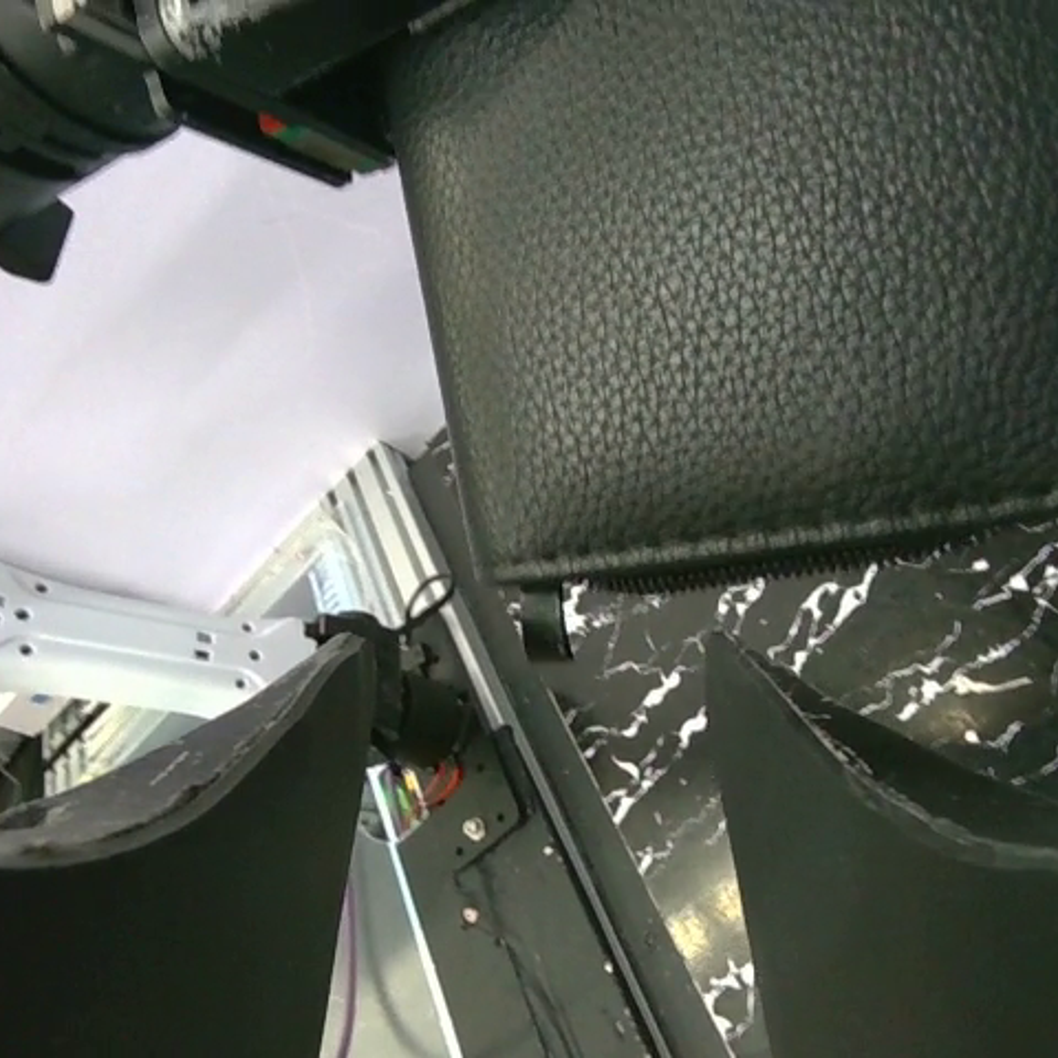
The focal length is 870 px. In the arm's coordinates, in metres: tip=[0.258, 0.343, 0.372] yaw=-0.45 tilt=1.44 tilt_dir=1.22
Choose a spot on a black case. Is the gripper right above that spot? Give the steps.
Black case: pixel (805, 281)
Going straight down, the gripper lands at: (998, 891)
Offset right in the image ≈ 0.066 m, after correcting for the viewing angle (in raw pixels, the point is left of the landing spot)
Offset up in the image ≈ 0.021 m
Image right, in the arm's axes = (cos(yaw), sin(yaw)) = (cos(-0.45), sin(-0.45)) = (0.900, -0.435)
Image up, in the arm's axes = (-sin(yaw), cos(yaw)) = (0.435, 0.900)
Move = offset right × image right + offset up × image up = 0.066 × (0.900, -0.435) + 0.021 × (0.435, 0.900) = (0.069, -0.010) m
Target = tip + move = (0.258, 0.343) + (0.069, -0.010) = (0.327, 0.333) m
Distance to move = √(0.069² + (-0.010)²) = 0.070 m
Lined up (within 0.02 m)? 0.070 ≥ 0.02, so no
